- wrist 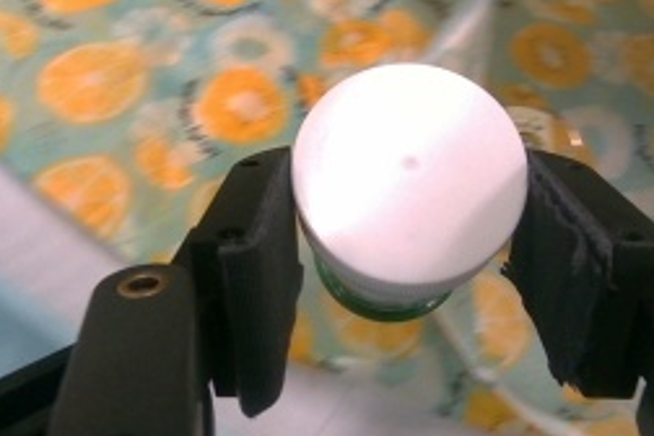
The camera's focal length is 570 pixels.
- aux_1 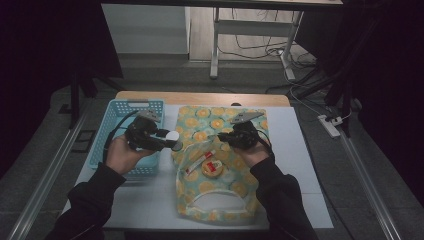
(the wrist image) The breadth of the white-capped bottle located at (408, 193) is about 38 millimetres.
